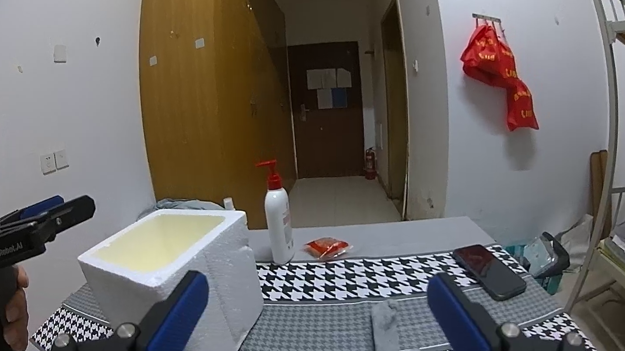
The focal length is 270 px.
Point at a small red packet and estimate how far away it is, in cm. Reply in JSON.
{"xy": [327, 247], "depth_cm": 52.3}
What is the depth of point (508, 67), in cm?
101.2
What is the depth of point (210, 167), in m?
1.533
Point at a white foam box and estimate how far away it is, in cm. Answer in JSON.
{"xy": [137, 253], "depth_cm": 32.0}
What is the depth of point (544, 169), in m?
1.262
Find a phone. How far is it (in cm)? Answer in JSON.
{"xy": [495, 276], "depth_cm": 37.2}
